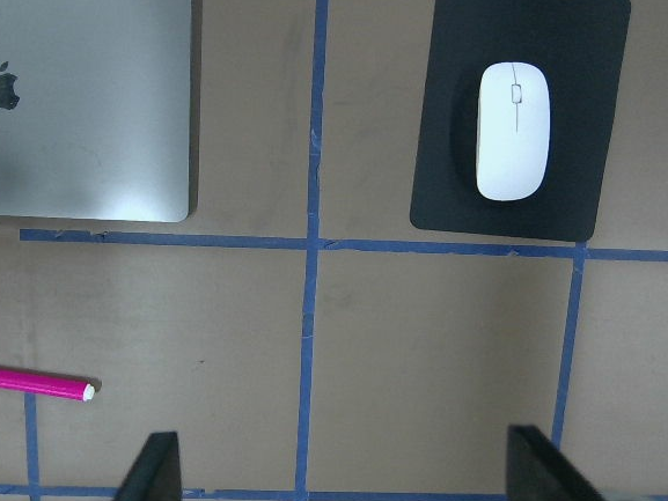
> What's the overall length of the white mouse at (514, 95)?
From one end to the other, the white mouse at (514, 95) is roughly 0.112 metres.
> Please work out how wide the white mouse at (514, 95) is.
The white mouse at (514, 95) is roughly 0.058 metres across.
> I need the actual distance from the white mouse at (514, 95) to the magenta pen at (17, 380), not the on-screen one.
The Euclidean distance from the white mouse at (514, 95) to the magenta pen at (17, 380) measures 0.484 metres.
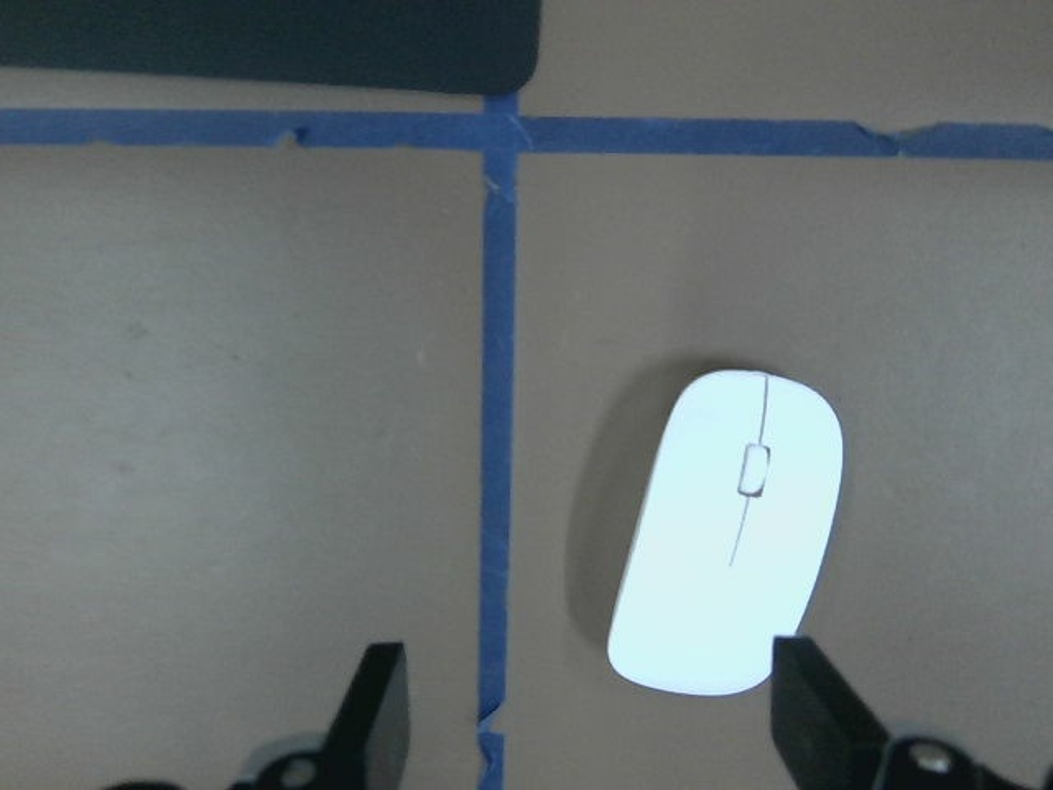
> Please work out how wide the mouse at (744, 486) is.
The mouse at (744, 486) is roughly 0.059 metres across.
